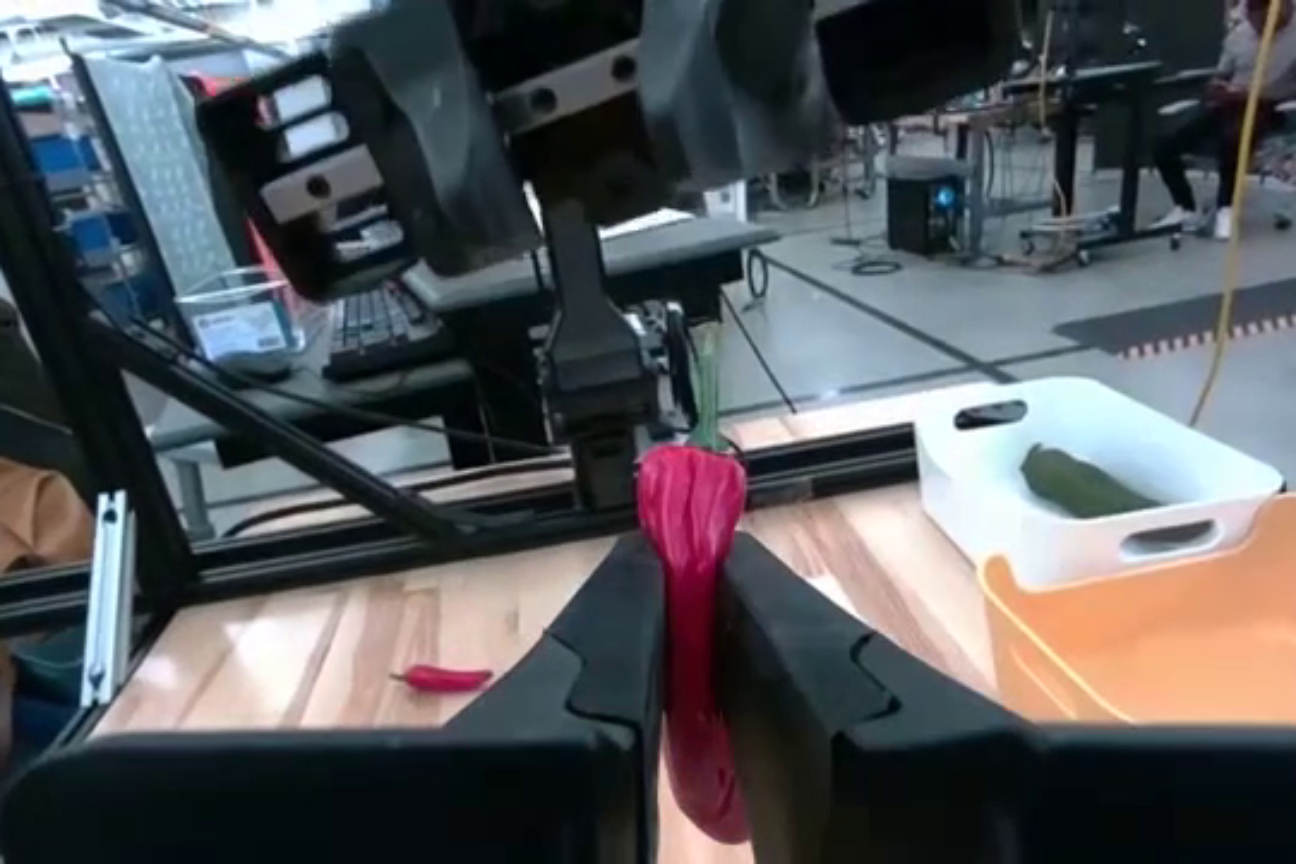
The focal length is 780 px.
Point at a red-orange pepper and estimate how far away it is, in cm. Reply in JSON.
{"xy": [692, 481], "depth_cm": 10.5}
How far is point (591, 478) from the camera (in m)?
0.623
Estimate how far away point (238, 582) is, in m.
0.623
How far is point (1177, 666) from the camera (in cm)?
40.8
